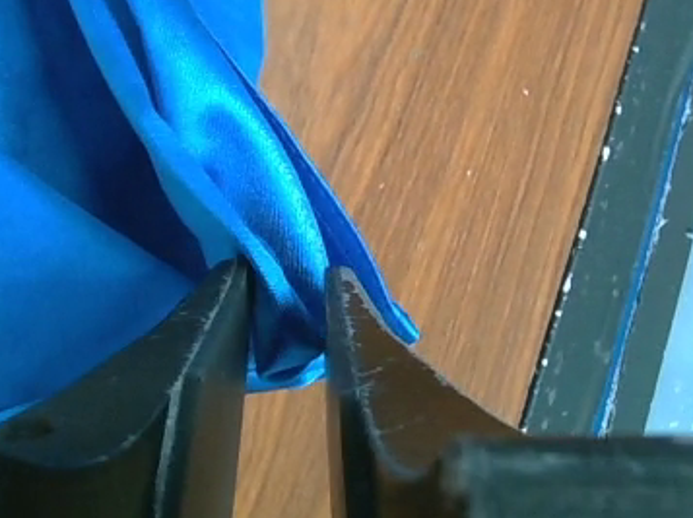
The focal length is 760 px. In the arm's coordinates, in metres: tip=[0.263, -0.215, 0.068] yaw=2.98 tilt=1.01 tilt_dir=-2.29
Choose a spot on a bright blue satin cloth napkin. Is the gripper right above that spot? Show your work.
Bright blue satin cloth napkin: pixel (101, 154)
Going straight down, the gripper lands at: (285, 280)
Gap right in the picture ≈ -0.017 m
Gap up in the picture ≈ 0.024 m
Picture right, in the arm's axes = (cos(yaw), sin(yaw)) = (cos(2.98), sin(2.98)) = (-0.987, 0.161)
Picture up, in the arm's axes = (-sin(yaw), cos(yaw)) = (-0.161, -0.987)
Move = gap right · picture right + gap up · picture up = -0.017 · (-0.987, 0.161) + 0.024 · (-0.161, -0.987) = (0.013, -0.026) m
Goal = tip + move = (0.263, -0.215) + (0.013, -0.026) = (0.276, -0.241) m
Distance to move = √(0.013² + (-0.026)²) = 0.029 m
Lined up (within 0.02 m)? 0.029 ≥ 0.02, so no
